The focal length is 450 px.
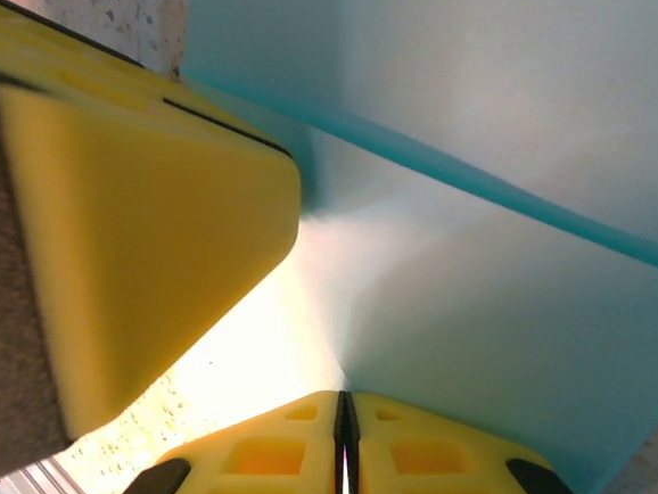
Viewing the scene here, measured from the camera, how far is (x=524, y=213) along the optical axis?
62mm

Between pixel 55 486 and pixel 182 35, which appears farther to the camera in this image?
pixel 55 486

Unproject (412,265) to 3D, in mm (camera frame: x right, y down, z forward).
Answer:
(14, 3, 75)

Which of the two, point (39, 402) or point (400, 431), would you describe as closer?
point (39, 402)

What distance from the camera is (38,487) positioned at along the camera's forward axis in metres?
0.264

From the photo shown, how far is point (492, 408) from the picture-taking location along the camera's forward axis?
7.4cm

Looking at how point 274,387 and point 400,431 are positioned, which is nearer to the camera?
point 400,431

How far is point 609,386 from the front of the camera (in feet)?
0.203

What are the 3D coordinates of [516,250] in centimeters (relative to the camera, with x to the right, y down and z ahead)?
(2.7, 0.1, 6.4)

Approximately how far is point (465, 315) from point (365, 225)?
0.022 m

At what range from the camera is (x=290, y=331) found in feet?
0.318

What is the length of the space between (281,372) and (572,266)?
6.7cm

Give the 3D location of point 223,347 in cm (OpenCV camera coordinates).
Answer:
(-2.7, 2.5, 11.3)

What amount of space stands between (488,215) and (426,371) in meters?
0.031

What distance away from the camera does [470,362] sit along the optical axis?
7.4 cm

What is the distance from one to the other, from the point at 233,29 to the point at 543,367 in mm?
78

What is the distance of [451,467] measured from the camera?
0.067m

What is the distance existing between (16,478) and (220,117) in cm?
31.8

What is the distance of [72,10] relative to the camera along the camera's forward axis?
106 millimetres

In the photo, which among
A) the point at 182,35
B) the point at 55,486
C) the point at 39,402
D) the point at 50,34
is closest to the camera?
the point at 39,402

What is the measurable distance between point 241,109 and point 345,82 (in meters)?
0.024

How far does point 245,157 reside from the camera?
54 millimetres

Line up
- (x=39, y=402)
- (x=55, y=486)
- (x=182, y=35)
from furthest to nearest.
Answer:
(x=55, y=486), (x=182, y=35), (x=39, y=402)
